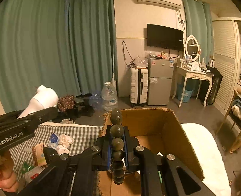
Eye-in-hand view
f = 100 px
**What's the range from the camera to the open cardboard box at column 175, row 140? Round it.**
Roughly 0.28 meters

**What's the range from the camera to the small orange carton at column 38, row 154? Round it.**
Roughly 0.27 meters

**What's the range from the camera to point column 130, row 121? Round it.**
Roughly 0.35 meters

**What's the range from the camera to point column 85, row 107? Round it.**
Roughly 1.62 meters

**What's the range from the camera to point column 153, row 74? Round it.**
Roughly 1.47 meters

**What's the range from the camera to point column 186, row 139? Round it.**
Roughly 0.22 meters

